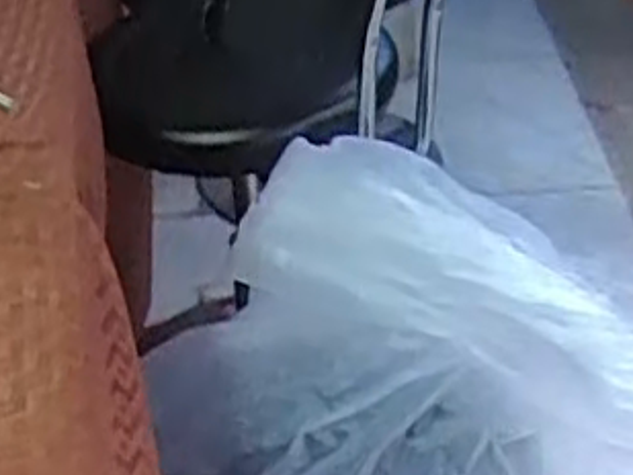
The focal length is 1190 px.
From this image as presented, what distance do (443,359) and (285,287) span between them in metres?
0.145

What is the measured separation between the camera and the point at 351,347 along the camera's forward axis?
0.970 metres

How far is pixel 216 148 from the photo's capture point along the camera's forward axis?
115.0 centimetres

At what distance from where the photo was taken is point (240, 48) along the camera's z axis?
1121 mm

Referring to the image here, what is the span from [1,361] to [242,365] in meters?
0.438

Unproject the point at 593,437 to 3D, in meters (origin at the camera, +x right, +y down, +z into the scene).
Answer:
(0.221, 0.159, 0.947)

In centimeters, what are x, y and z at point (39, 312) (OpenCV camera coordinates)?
(-14.0, 3.8, 60.0)

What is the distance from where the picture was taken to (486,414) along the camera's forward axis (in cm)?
100.0

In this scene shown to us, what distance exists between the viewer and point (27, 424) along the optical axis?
52.9 centimetres

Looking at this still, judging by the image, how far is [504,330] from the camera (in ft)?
3.026

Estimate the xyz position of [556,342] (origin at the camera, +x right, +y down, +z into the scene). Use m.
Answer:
(0.185, 0.082, 0.920)

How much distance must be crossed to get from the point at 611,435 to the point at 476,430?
0.115m

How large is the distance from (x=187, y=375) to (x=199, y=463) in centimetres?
7.5

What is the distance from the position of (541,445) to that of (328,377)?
7.67 inches

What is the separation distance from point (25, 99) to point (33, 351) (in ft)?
0.837

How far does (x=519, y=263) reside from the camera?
2.988 feet

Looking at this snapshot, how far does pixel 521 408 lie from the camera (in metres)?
0.995

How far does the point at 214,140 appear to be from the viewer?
113.5cm
